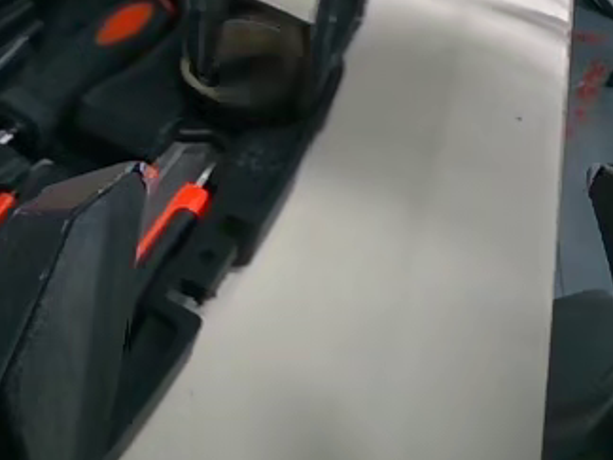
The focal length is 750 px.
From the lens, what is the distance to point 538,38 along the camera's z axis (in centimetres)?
35.0

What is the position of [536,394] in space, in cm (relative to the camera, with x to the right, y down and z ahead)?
(6.9, 4.9, 23.0)

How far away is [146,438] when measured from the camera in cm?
20.3

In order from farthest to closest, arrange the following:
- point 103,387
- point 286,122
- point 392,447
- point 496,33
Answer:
point 496,33, point 286,122, point 392,447, point 103,387

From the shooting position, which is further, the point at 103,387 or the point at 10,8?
the point at 10,8

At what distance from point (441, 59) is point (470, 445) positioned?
17.7 centimetres

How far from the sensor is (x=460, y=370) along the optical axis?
0.759 feet

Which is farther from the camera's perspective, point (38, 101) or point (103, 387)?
point (38, 101)

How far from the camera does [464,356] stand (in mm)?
234

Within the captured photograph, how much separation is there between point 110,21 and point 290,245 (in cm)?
11.9

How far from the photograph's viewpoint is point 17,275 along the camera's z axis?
69 millimetres

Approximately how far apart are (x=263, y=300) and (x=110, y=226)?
0.148 meters

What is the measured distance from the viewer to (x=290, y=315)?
0.234 m

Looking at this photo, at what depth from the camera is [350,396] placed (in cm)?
22.0

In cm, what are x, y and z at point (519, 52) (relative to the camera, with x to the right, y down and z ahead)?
(9.9, -8.3, 34.1)

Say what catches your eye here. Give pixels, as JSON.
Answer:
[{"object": "tape ring", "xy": [237, 67]}]

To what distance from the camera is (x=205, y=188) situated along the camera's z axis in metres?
0.253

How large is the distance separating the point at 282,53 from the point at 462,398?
0.142m
